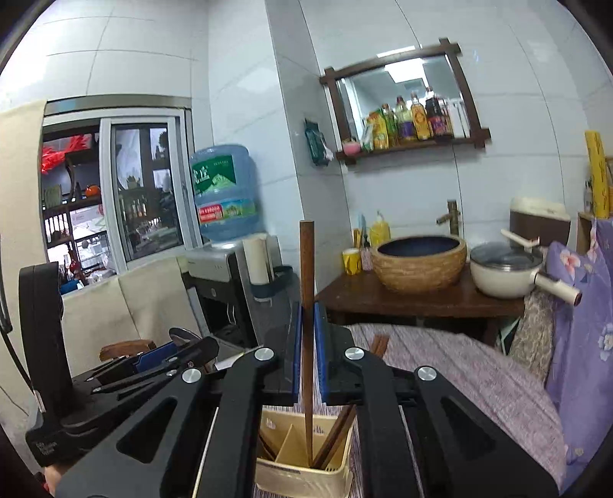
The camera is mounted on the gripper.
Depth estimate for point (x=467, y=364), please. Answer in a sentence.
Point (x=467, y=364) has a depth from the camera of 36.5 cm.

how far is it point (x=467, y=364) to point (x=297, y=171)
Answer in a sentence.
Going straight from point (x=467, y=364) to point (x=297, y=171) covers 83.5 cm.

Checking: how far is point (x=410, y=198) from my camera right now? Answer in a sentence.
Looking through the camera, point (x=410, y=198) is about 102.6 cm away.

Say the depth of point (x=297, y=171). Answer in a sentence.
The depth of point (x=297, y=171) is 87.9 cm.

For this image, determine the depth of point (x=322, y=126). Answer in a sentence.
The distance from the camera to point (x=322, y=126) is 104.7 cm.

